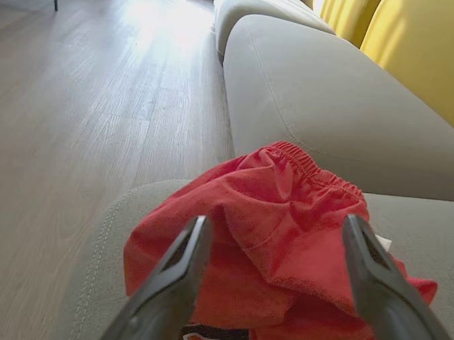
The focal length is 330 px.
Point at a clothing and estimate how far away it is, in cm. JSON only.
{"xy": [275, 203], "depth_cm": 19.0}
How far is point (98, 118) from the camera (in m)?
1.130
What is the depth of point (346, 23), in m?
1.720
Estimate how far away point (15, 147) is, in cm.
91.1
